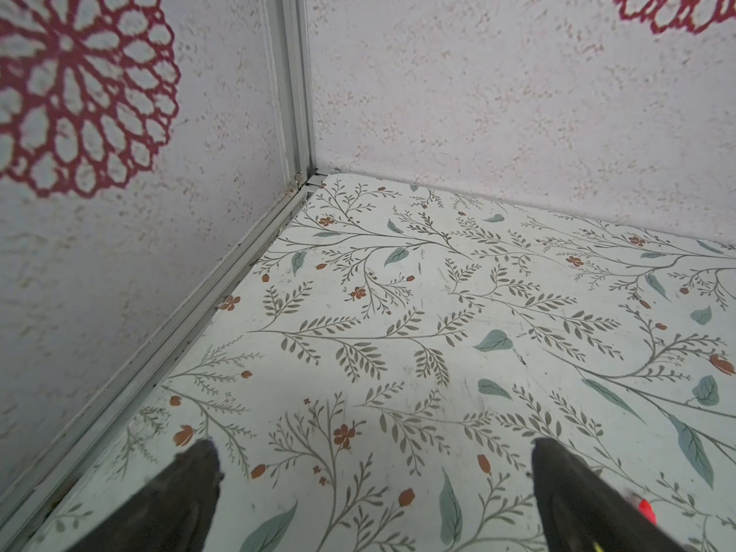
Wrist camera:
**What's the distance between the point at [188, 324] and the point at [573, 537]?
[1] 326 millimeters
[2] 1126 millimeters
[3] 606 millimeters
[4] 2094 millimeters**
1

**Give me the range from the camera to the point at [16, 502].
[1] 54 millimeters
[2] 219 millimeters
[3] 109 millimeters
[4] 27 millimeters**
2

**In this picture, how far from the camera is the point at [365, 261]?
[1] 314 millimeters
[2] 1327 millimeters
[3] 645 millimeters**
1

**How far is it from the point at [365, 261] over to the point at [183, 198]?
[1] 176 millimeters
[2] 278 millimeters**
1

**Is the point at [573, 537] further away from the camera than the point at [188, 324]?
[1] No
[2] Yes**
1

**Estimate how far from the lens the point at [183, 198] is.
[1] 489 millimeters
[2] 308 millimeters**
2

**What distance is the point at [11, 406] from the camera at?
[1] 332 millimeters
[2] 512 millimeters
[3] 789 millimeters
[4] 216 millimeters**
4

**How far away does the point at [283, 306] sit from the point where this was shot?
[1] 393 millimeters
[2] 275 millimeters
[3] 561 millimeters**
2

